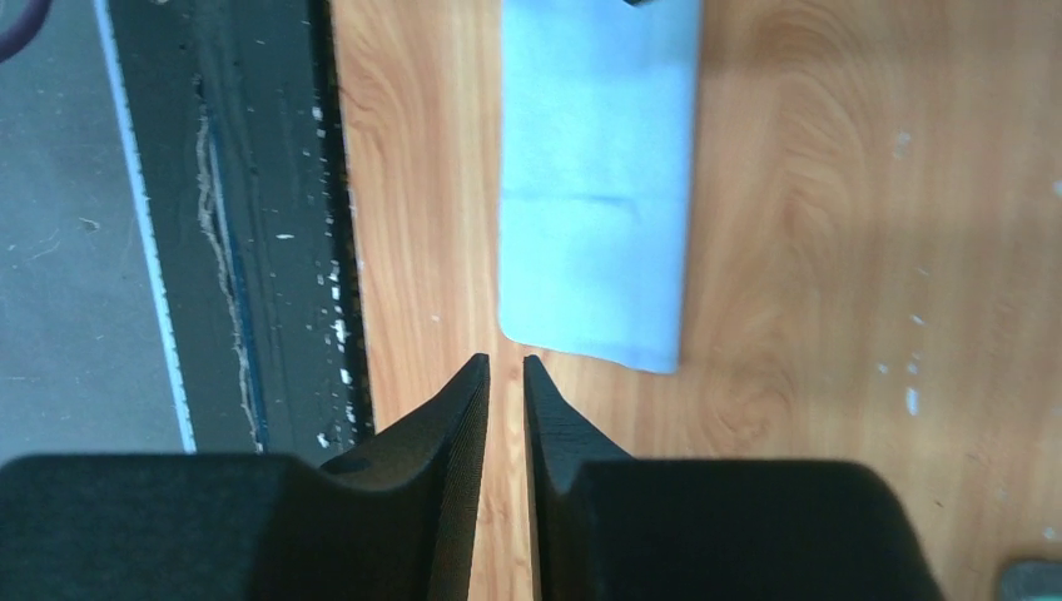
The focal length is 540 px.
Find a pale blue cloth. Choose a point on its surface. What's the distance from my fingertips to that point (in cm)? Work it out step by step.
Where the fingertips would meet: pixel (504, 368), depth ≈ 14.9 cm
Pale blue cloth: pixel (599, 55), depth ≈ 17.9 cm
Ahead = object depth − fingertip depth = 17.9 − 14.9 = 3.0 cm
Right of the fingertips ≈ 3.0 cm
Down from the fingertips ≈ -10.0 cm
Straight-line distance = √(ahead² + right² + down²) = √(3.0² + 3.0² + (-10.0)²) = 10.9 cm
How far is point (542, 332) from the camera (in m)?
0.21
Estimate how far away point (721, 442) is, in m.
0.20
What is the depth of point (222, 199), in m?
0.26
